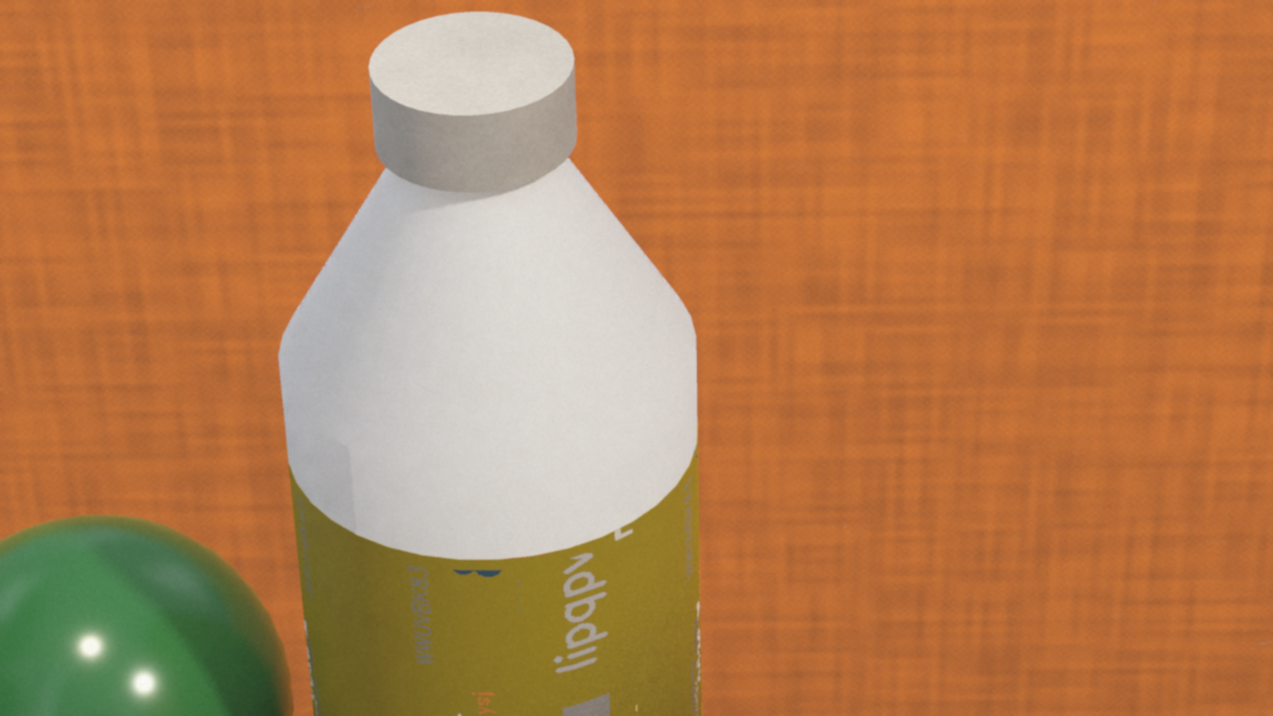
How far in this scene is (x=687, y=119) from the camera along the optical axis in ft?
2.86

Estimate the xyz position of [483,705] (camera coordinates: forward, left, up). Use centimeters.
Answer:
(52.7, 2.4, -5.4)

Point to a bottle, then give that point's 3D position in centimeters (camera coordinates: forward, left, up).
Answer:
(492, 412), at (50.0, 2.1, -0.8)

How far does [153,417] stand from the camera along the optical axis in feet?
3.04

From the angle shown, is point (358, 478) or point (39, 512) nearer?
point (358, 478)

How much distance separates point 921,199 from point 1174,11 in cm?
8.2

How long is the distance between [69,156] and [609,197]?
14.0cm

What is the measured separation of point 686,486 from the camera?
0.53 m

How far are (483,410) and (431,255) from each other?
24 millimetres

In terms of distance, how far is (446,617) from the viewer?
0.52 metres

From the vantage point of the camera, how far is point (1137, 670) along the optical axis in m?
0.98

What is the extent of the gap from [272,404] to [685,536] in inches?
15.98

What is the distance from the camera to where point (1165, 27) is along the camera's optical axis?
0.85 m

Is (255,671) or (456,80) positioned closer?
(456,80)

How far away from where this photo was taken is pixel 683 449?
0.52m

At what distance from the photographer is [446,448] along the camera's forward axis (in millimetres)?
501

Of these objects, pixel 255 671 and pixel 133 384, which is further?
pixel 133 384

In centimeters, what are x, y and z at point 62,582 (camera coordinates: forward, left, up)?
(56.0, 9.4, -3.7)
